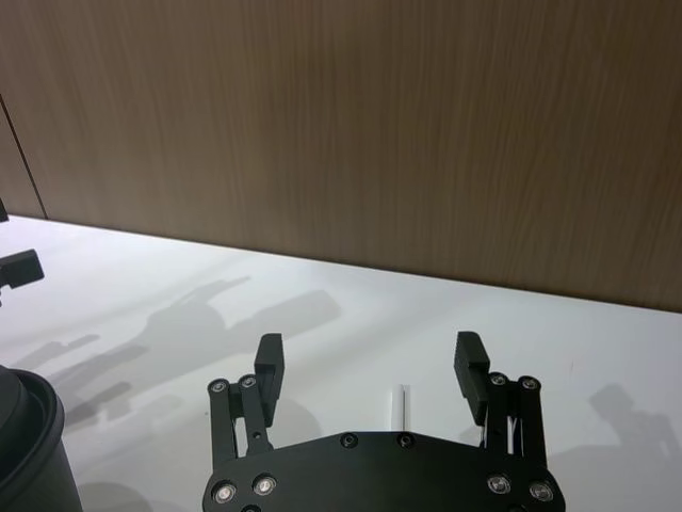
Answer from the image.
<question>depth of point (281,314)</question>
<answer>Close to 393 millimeters.</answer>
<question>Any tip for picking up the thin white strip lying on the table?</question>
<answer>Close the jaws gently across its narrow width</answer>
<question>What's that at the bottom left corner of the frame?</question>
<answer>It's a dark, round-rimmed piece that looks like a container or a cylindrical robot part.</answer>
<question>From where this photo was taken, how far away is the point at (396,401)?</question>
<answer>Somewhere near 301 millimeters.</answer>
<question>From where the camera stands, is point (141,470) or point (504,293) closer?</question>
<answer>Point (141,470) is in front.</answer>
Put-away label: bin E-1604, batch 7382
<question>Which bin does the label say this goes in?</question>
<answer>E-1604</answer>
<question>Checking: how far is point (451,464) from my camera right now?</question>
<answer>Roughly 108 millimeters.</answer>
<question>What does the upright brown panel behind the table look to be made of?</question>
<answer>Wood or wood-grain laminate</answer>
